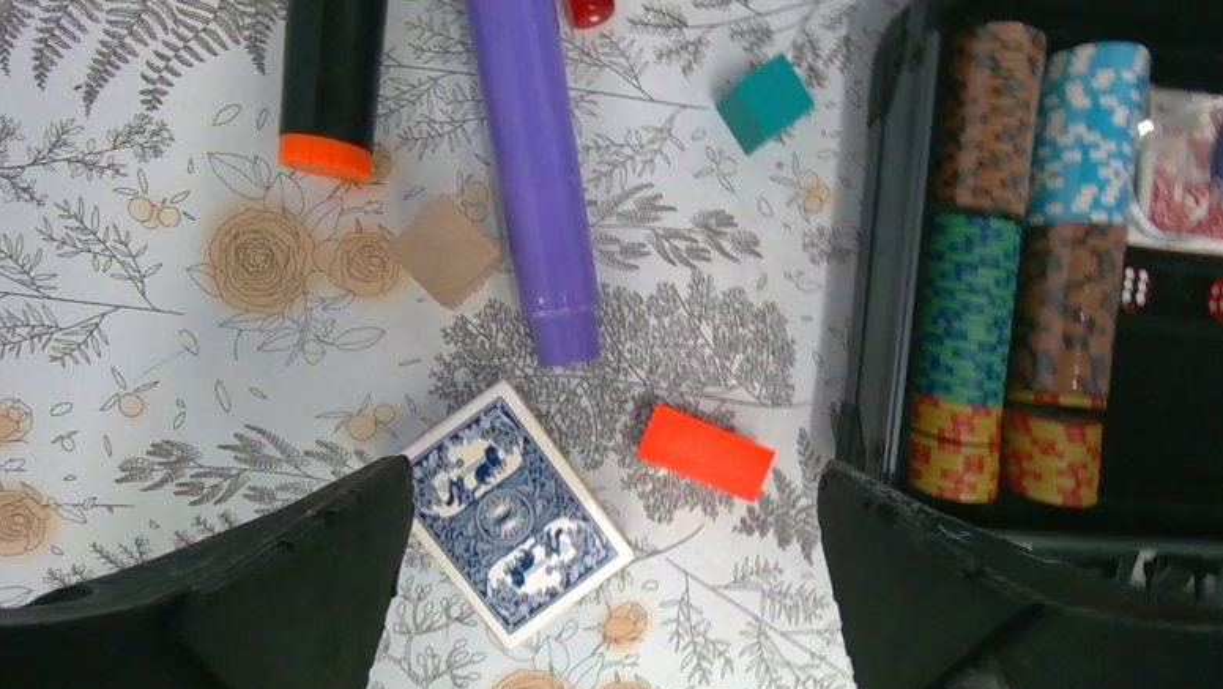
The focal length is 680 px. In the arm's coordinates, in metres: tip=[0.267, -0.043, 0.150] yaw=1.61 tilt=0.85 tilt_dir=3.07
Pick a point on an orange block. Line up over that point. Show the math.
Orange block: pixel (711, 456)
Where the gripper would land: (571, 421)
Gap right in the picture ≈ 0.057 m
Gap up in the picture ≈ -0.013 m
Picture right, in the arm's axes = (cos(yaw), sin(yaw)) = (cos(1.61), sin(1.61)) = (-0.039, 0.999)
Picture up, in the arm's axes = (-sin(yaw), cos(yaw)) = (-0.999, -0.039)
Move = gap right × picture right + gap up × picture up = 0.057 × (-0.039, 0.999) + (-0.013) × (-0.999, -0.039) = (0.011, 0.057) m
Target = tip + move = (0.267, -0.043) + (0.011, 0.057) = (0.278, 0.014) m
Length of the move = √(0.011² + 0.057²) = 0.058 m
Lined up to begin with (within 0.02 m)? 0.058 ≥ 0.02, so no
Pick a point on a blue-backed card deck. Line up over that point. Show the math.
Blue-backed card deck: pixel (520, 536)
Where the gripper would land: (571, 421)
Gap right in the picture ≈ -0.021 m
Gap up in the picture ≈ -0.044 m
Picture right, in the arm's axes = (cos(yaw), sin(yaw)) = (cos(1.61), sin(1.61)) = (-0.039, 0.999)
Picture up, in the arm's axes = (-sin(yaw), cos(yaw)) = (-0.999, -0.039)
Move = gap right × picture right + gap up × picture up = -0.021 × (-0.039, 0.999) + (-0.044) × (-0.999, -0.039) = (0.045, -0.019) m
Target = tip + move = (0.267, -0.043) + (0.045, -0.019) = (0.312, -0.062) m
Length of the move = √(0.045² + (-0.019)²) = 0.049 m
Lined up to begin with (within 0.02 m)? 0.049 ≥ 0.02, so no
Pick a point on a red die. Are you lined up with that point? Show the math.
Red die: pixel (1138, 284)
Where the gripper would land: (571, 421)
Gap right in the picture ≈ 0.243 m
Gap up in the picture ≈ 0.060 m
Picture right, in the arm's axes = (cos(yaw), sin(yaw)) = (cos(1.61), sin(1.61)) = (-0.039, 0.999)
Picture up, in the arm's axes = (-sin(yaw), cos(yaw)) = (-0.999, -0.039)
Move = gap right × picture right + gap up × picture up = 0.243 × (-0.039, 0.999) + 0.060 × (-0.999, -0.039) = (-0.069, 0.240) m
Target = tip + move = (0.267, -0.043) + (-0.069, 0.240) = (0.198, 0.197) m
Length of the move = √((-0.069)² + 0.240²) = 0.250 m
Lined up (within 0.02 m)? 0.250 ≥ 0.02, so no
